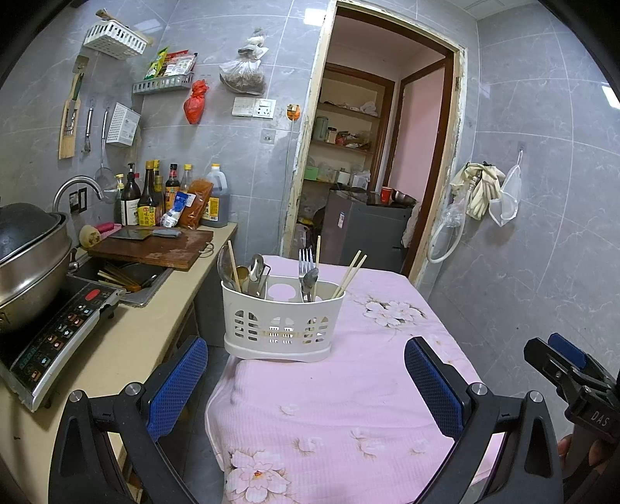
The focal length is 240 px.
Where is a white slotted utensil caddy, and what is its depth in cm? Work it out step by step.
Location: (291, 329)
Edge pixels: (224, 315), (336, 321)
Apparent size = sqrt((336 - 224)^2 + (321 - 315)^2) = 112 px
True size: about 17.5 cm
Depth = focal length * true size / apparent size = 240 * 17.5 / 112 = 37.5 cm
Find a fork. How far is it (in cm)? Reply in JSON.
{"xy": [306, 263], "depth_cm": 39.4}
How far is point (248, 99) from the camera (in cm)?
75.8
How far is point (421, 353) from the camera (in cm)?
8.9
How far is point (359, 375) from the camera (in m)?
0.373
